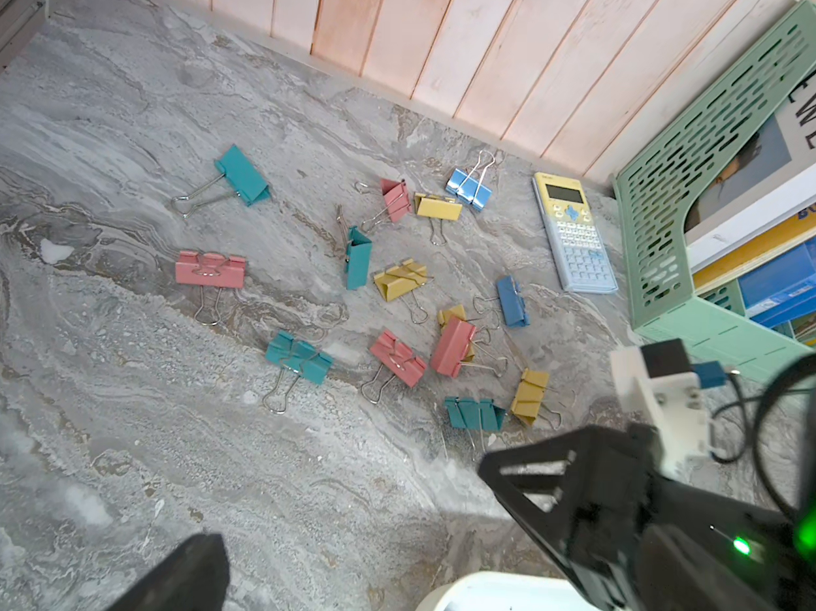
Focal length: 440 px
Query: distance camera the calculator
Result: Estimated at 55.0 cm.
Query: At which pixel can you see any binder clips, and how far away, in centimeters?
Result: x=398, y=359, 40.5 cm
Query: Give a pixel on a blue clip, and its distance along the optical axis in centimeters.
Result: x=470, y=188, 51.7 cm
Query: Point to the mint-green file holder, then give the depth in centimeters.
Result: x=692, y=180, 53.2 cm
